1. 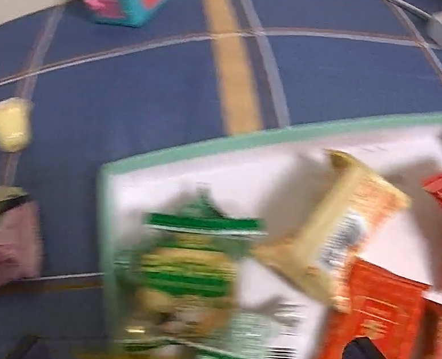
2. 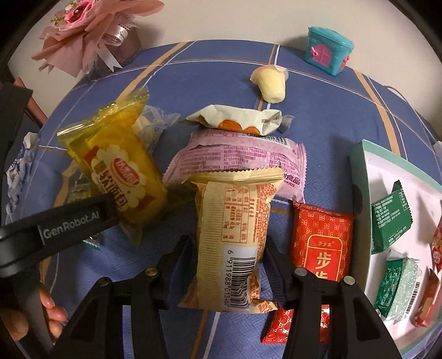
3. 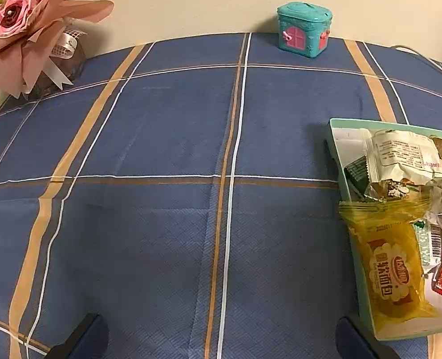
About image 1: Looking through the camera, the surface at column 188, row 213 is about 21.2 centimeters away.
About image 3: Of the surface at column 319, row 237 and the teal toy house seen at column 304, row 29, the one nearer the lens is the surface at column 319, row 237.
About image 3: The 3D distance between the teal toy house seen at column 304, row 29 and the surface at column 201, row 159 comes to 29.6 centimeters.
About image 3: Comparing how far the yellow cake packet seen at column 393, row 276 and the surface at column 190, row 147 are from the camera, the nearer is the yellow cake packet seen at column 393, row 276.
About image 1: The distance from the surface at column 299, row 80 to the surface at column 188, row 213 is 17.1 centimeters.
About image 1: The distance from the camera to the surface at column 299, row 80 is 30.5 centimeters.
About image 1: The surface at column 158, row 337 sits 16.1 centimeters from the camera.
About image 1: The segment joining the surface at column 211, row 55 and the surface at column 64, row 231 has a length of 20.7 centimeters.
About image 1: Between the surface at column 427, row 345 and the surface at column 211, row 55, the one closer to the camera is the surface at column 427, row 345.
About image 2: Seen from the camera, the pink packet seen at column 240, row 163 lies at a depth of 10.7 centimeters.
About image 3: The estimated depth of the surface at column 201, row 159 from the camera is 30.9 centimeters.
